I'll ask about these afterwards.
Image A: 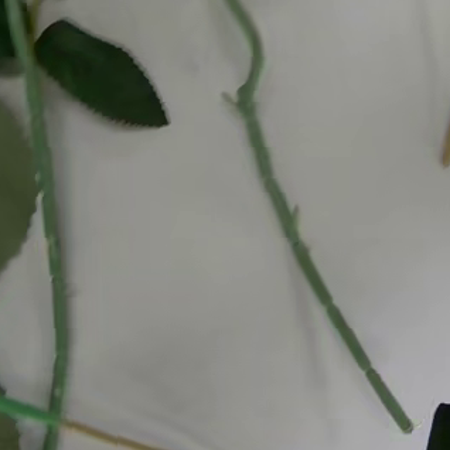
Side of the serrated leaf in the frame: left.
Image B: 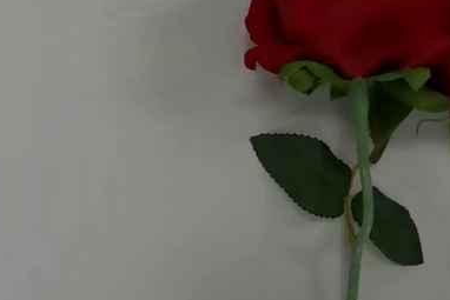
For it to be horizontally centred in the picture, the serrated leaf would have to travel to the left.
